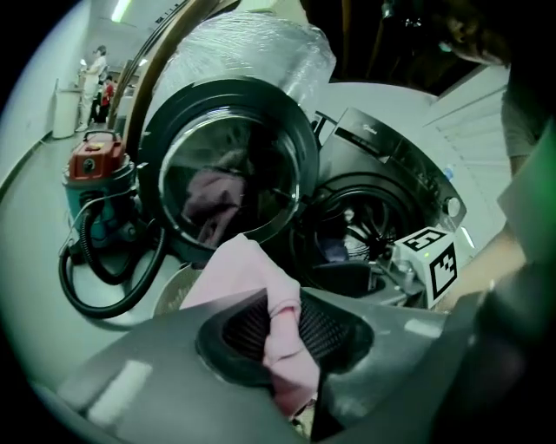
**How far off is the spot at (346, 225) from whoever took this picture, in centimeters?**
~83.2 centimeters.

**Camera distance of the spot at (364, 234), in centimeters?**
~78.2 centimeters.

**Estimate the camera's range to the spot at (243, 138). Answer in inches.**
~8.2 inches.

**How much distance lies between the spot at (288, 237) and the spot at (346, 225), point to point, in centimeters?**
~53.2 centimeters.

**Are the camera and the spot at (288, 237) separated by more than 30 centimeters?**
Yes.

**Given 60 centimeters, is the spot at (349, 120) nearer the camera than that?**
Yes.

